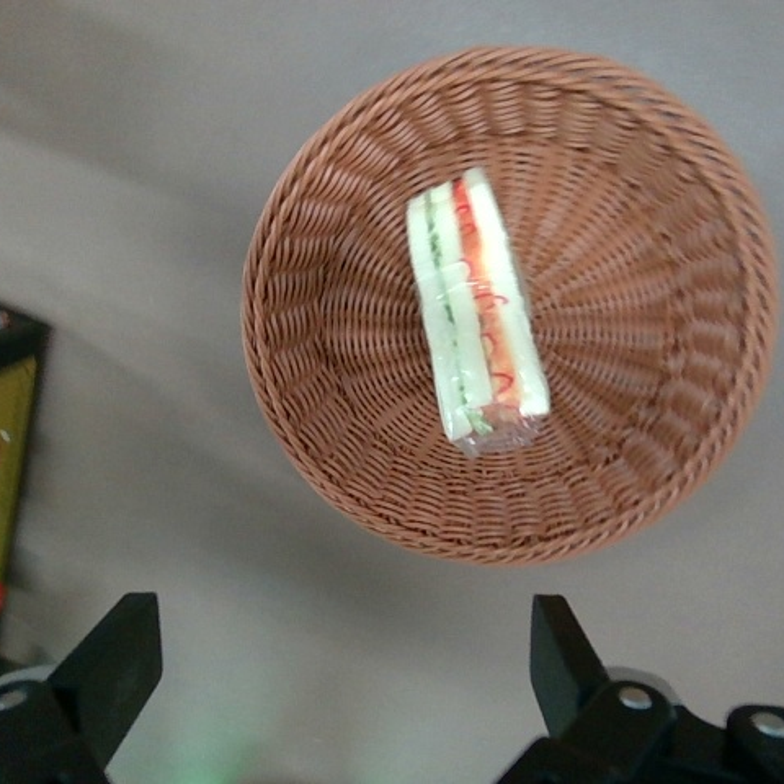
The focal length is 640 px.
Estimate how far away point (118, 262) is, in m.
0.422
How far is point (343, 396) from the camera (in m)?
0.425
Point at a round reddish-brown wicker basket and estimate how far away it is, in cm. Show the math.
Location: (634, 216)
Edge pixels: (244, 305), (776, 305)
Span in the image = 776 − 244 = 532 px
Physical span ≈ 28.9 cm
Distance from the camera = focal length × physical span / span in the image = 640 × 28.9 / 532 = 34.8 cm
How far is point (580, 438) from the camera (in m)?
0.409
